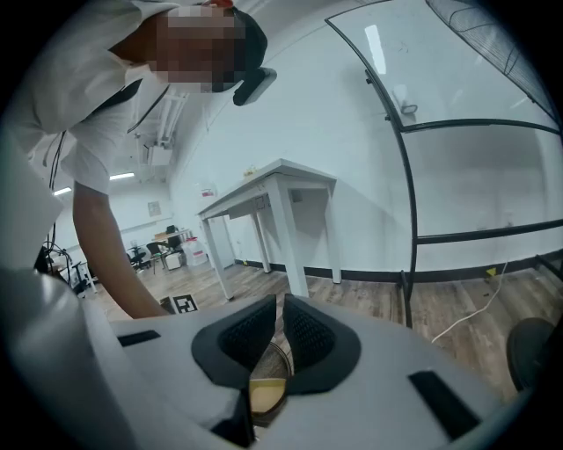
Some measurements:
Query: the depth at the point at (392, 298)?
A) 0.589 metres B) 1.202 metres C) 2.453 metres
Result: A
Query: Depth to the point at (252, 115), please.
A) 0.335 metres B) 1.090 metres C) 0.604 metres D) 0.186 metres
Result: B
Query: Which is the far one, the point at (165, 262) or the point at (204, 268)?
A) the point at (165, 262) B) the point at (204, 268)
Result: A
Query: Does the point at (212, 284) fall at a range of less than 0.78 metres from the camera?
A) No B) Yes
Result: A
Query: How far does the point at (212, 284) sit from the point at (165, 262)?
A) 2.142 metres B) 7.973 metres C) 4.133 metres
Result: A
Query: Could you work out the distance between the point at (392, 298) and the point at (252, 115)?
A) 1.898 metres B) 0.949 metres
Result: A
